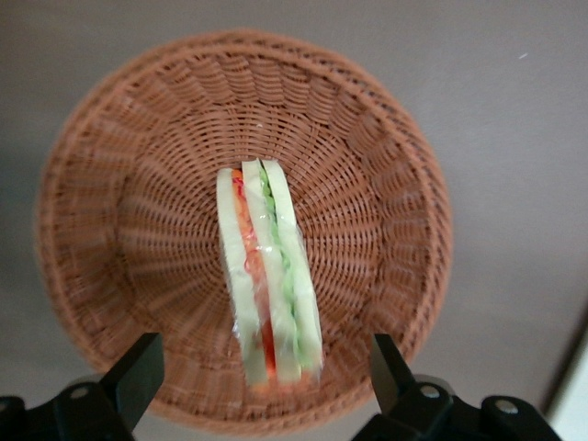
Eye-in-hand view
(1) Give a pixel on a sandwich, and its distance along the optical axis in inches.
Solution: x=267, y=272, 8 inches
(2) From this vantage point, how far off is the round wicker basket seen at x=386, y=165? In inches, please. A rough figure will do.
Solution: ~10 inches.
